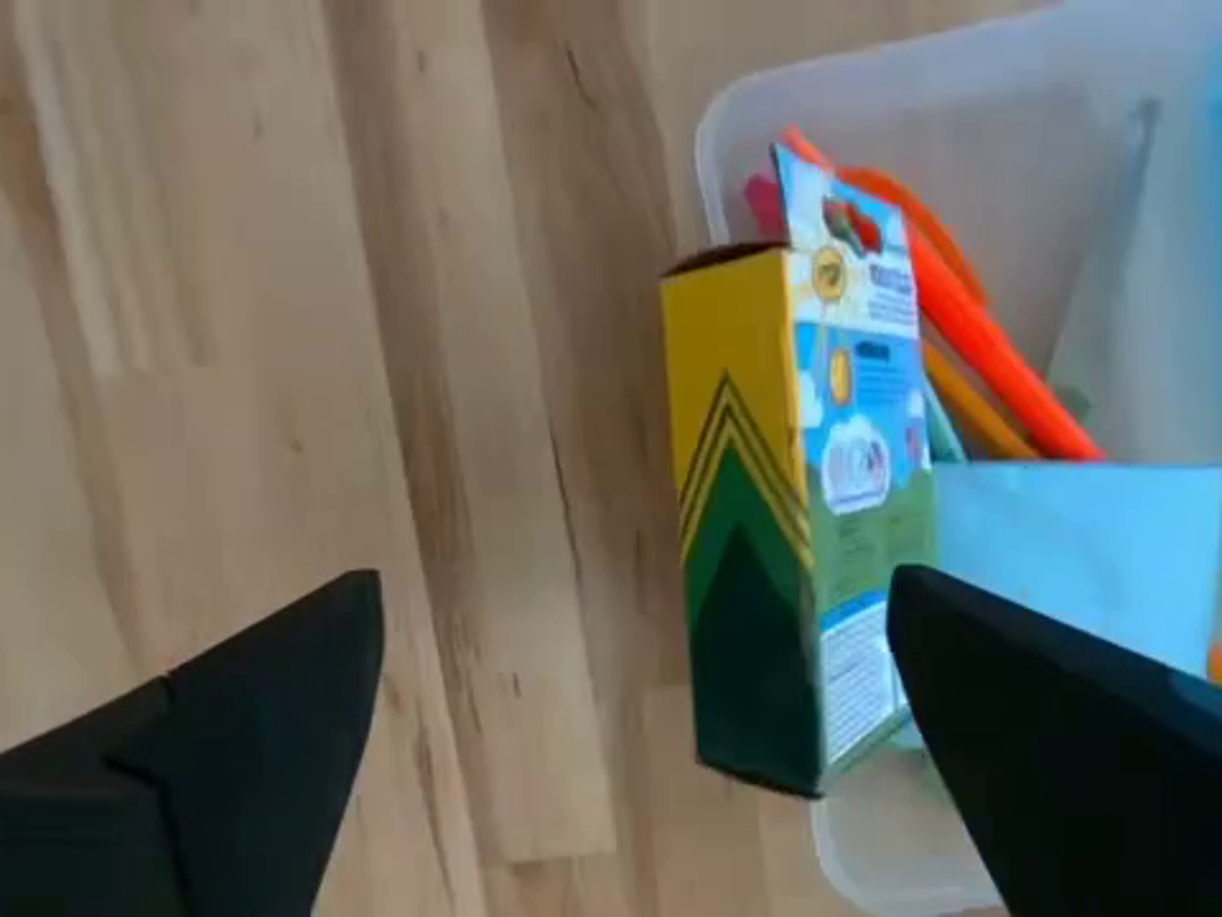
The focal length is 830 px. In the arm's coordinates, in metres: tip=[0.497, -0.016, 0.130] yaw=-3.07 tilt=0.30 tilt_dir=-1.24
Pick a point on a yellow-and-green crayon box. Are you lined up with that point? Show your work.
Yellow-and-green crayon box: at (785, 510)
Where the gripper would land: (640, 493)
Offset right in the picture ≈ 0.027 m
Offset up in the picture ≈ 0.006 m (measured in the arm's xy plane; from this camera angle, the point appears below the landing spot)
Picture right, in the arm's axes = (cos(yaw), sin(yaw)) = (cos(-3.07), sin(-3.07)) = (-0.997, -0.072)
Picture up, in the arm's axes = (-sin(yaw), cos(yaw)) = (0.072, -0.997)
Move = offset right × picture right + offset up × picture up = 0.027 × (-0.997, -0.072) + 0.006 × (0.072, -0.997) = (-0.026, -0.008) m
New position = tip + move = (0.497, -0.016) + (-0.026, -0.008) = (0.471, -0.024) m
Distance to move = √((-0.026)² + (-0.008)²) = 0.027 m
Lined up (within 0.02 m)? 0.027 ≥ 0.02, so no
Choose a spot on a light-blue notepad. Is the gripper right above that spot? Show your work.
Light-blue notepad: at (1078, 551)
Where the gripper would land: (640, 493)
Offset right in the picture ≈ 0.108 m
Offset up in the picture ≈ -0.010 m
Picture right, in the arm's axes = (cos(yaw), sin(yaw)) = (cos(-3.07), sin(-3.07)) = (-0.997, -0.072)
Picture up, in the arm's axes = (-sin(yaw), cos(yaw)) = (0.072, -0.997)
Move = offset right × picture right + offset up × picture up = 0.108 × (-0.997, -0.072) + (-0.010) × (0.072, -0.997) = (-0.108, 0.002) m
New position = tip + move = (0.497, -0.016) + (-0.108, 0.002) = (0.389, -0.014) m
Distance to move = √((-0.108)² + 0.002²) = 0.108 m
Lined up (within 0.02 m)? 0.108 ≥ 0.02, so no
